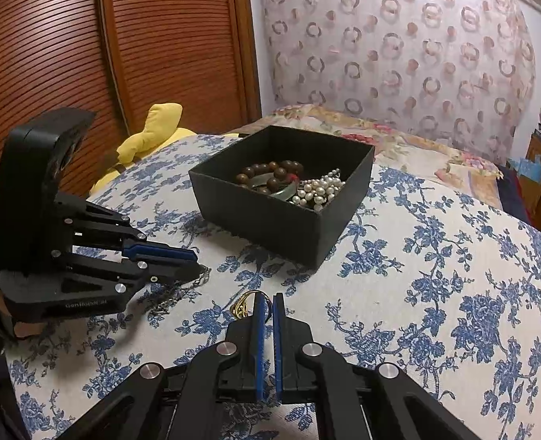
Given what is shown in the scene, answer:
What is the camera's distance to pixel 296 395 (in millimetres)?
62

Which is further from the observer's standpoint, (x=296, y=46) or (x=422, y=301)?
(x=296, y=46)

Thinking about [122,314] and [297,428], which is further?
[122,314]

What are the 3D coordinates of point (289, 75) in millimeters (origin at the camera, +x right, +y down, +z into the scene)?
(170, -1313, 1935)

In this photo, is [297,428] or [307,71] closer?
[297,428]

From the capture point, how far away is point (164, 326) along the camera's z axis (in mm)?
153

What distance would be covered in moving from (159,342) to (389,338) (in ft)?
0.514

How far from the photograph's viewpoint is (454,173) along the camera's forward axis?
2.705 feet

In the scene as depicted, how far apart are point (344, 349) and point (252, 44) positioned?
2.242 m

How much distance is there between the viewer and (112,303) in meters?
0.114

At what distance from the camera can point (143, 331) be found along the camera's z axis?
0.493 ft

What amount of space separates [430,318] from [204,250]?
0.631 feet

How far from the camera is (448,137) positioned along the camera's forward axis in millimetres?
1496

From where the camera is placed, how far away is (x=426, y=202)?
233 mm

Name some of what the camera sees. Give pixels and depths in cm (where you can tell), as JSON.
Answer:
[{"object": "black open box", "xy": [270, 221], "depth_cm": 17.6}, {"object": "yellow plush toy", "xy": [151, 131], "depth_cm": 59.9}, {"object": "pearl", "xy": [319, 190], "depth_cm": 21.0}, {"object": "wooden slatted doors", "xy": [71, 52]}]

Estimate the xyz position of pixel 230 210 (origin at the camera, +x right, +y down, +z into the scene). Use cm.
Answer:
(-3.3, -0.8, 20.0)

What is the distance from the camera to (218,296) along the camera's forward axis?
6.76 inches

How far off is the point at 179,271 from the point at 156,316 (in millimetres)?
40
